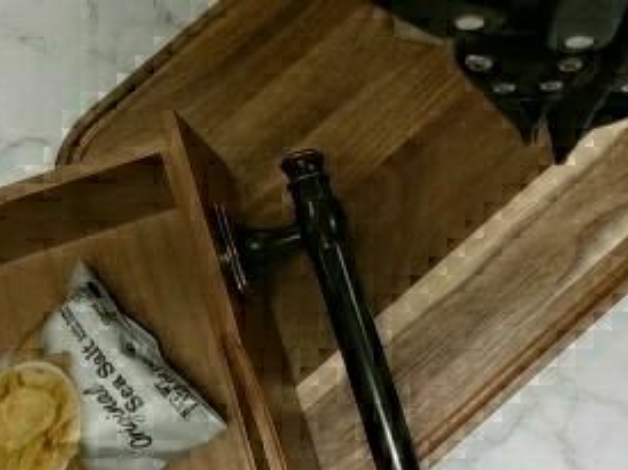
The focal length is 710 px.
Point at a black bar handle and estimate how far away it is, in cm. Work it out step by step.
Location: (322, 216)
Endpoints: (344, 358), (382, 347)
Apparent size = sqrt((382 - 344)^2 + (358 - 347)^2) = 40 px
Real size ≈ 2.0 cm
Distance = focal length * real size / apparent size = 710 * 2.0 / 40 = 35.5 cm
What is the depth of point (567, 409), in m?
0.436
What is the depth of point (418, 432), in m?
0.424
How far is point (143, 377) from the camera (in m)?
0.372
